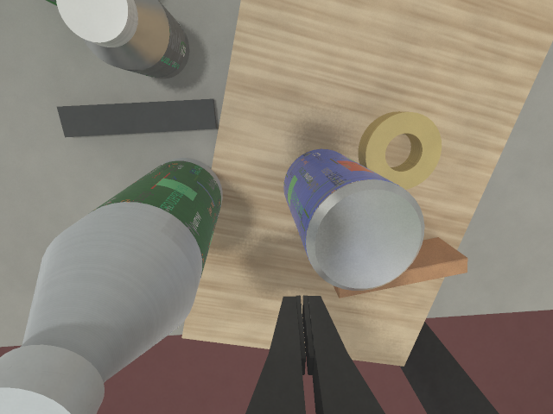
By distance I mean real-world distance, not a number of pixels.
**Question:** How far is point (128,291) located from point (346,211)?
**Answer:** 104 mm

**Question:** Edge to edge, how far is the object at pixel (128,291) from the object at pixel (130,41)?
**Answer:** 62 mm

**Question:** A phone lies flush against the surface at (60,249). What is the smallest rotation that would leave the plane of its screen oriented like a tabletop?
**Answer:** 65°

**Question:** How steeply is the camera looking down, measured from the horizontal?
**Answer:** 71°

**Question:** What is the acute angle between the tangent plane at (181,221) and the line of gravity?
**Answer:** 1°

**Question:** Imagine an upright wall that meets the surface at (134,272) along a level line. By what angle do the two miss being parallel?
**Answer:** 25°

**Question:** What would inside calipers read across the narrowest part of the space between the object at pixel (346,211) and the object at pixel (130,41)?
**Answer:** 114 mm

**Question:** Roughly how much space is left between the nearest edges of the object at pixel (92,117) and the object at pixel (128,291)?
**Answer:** 23 mm

